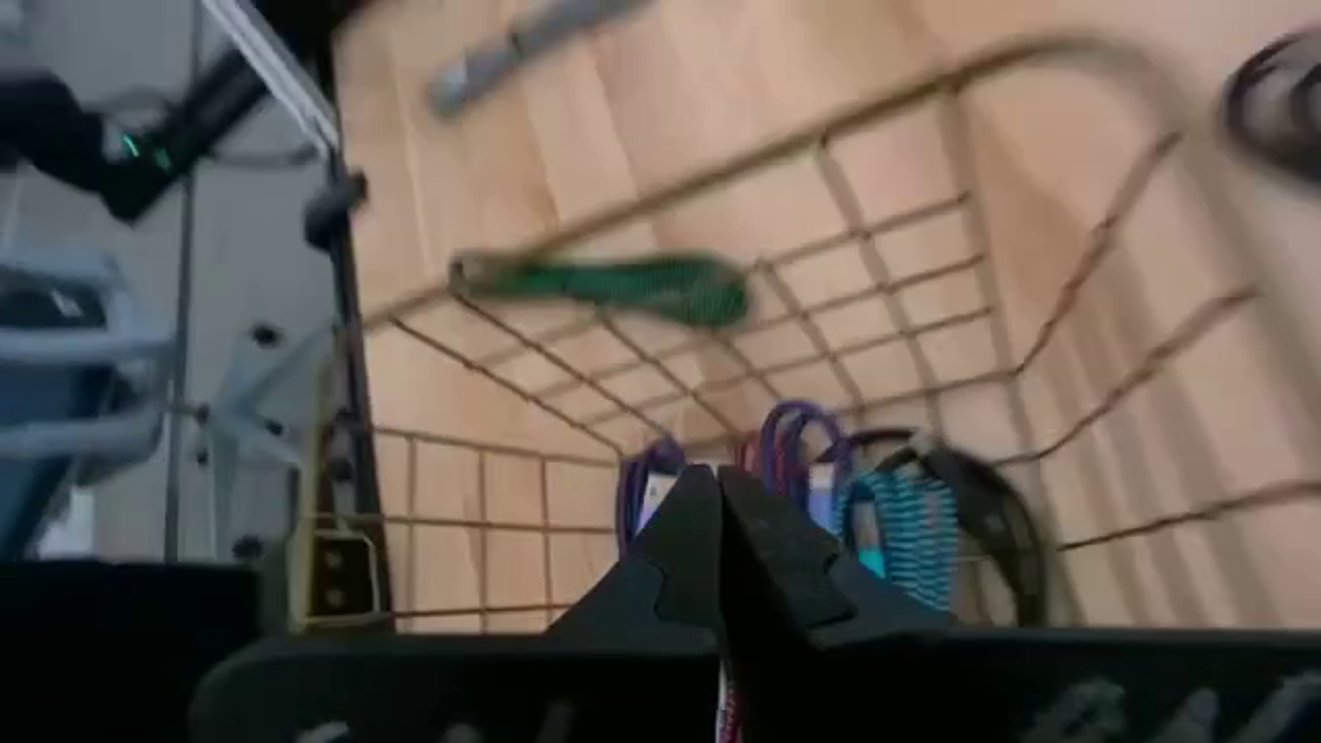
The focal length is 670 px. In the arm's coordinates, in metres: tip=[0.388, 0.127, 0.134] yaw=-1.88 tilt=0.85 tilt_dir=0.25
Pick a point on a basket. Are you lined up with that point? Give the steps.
Basket: at (1080, 343)
Where the gripper would land if it went straight down: (904, 550)
Offset right in the picture ~ 0.063 m
Offset up in the picture ~ 0.062 m
Picture right, in the arm's axes = (cos(yaw), sin(yaw)) = (cos(-1.88), sin(-1.88)) = (-0.304, -0.953)
Picture up, in the arm's axes = (-sin(yaw), cos(yaw)) = (0.953, -0.304)
Move = offset right * picture right + offset up * picture up = 0.063 * (-0.304, -0.953) + 0.062 * (0.953, -0.304) = (0.040, -0.079) m
Target = tip + move = (0.388, 0.127) + (0.040, -0.079) = (0.428, 0.048) m
Length of the move = sqrt(0.040**2 + (-0.079)**2) = 0.089 m
Lined up (within 0.02 m)? 0.089 >= 0.02, so no
